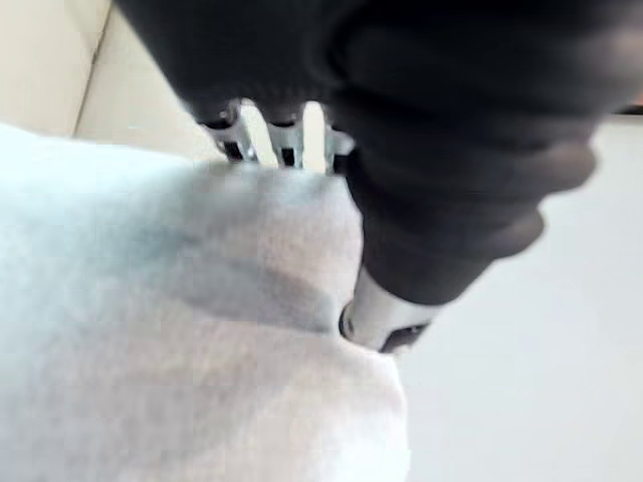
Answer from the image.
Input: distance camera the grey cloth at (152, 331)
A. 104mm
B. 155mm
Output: A
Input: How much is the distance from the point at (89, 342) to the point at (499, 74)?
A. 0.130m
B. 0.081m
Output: A
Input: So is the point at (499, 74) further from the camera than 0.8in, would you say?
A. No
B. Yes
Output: B
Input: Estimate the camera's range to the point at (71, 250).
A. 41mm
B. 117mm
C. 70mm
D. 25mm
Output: B
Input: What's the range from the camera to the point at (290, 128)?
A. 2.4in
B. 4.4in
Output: B
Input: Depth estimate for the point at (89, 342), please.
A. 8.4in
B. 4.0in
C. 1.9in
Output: B
